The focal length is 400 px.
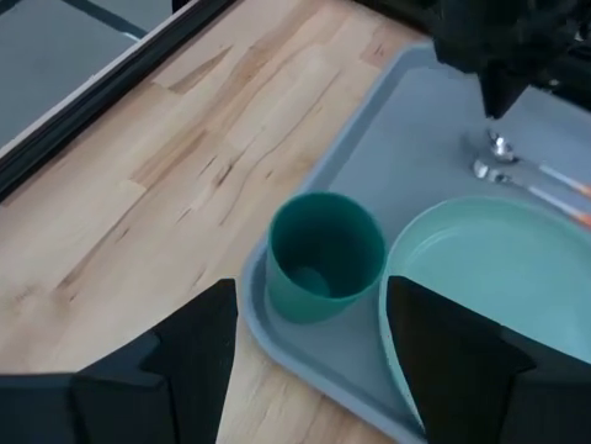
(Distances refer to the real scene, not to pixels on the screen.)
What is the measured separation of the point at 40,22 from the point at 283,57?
5.515ft

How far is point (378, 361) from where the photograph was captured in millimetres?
330

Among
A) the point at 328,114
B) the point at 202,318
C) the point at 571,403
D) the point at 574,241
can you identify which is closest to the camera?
the point at 571,403

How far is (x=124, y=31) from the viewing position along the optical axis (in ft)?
5.564

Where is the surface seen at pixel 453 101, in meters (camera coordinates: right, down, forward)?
(0.194, -0.148, 0.501)

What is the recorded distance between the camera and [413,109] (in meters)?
0.482

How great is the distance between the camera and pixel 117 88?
41.4cm

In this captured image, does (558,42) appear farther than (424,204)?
No

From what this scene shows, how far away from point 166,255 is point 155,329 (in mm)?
285

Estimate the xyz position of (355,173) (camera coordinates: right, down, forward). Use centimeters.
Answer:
(6.2, -5.1, 42.1)

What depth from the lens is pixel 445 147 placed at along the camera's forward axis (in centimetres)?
46.1

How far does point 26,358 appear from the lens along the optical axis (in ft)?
0.939

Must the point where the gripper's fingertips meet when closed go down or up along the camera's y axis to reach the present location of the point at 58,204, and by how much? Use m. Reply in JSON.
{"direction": "up", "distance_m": 0.036}

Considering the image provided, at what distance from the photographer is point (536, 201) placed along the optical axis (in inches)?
17.59

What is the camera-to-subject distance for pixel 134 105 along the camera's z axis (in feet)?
1.376

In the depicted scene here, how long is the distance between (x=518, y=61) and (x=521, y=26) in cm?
3.3

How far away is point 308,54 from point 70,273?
0.374 m

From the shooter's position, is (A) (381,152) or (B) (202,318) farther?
(A) (381,152)

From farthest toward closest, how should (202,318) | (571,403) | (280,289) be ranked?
(280,289)
(202,318)
(571,403)

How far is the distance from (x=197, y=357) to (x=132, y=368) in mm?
12

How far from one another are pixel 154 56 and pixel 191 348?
45.7 cm

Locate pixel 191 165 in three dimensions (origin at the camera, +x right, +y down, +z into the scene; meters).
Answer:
(-0.105, -0.056, 0.395)

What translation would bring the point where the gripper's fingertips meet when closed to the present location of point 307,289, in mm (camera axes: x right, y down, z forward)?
(5, 39, 240)

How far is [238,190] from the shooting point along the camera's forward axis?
39.1cm

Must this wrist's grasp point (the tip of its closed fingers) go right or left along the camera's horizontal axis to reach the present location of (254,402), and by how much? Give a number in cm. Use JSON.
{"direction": "left", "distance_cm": 3.6}

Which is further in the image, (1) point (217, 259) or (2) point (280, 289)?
(1) point (217, 259)

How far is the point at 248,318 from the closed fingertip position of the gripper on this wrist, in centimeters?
21.0
